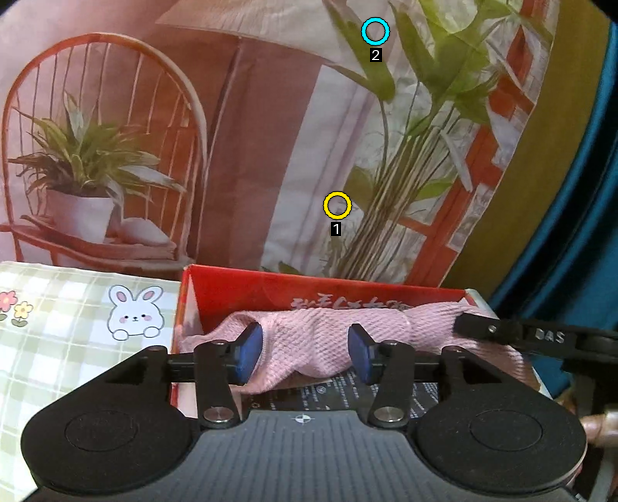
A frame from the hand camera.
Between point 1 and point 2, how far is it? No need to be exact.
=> around 278 millimeters
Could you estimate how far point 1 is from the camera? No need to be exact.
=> around 452 millimeters
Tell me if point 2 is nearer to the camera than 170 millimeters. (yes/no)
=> no
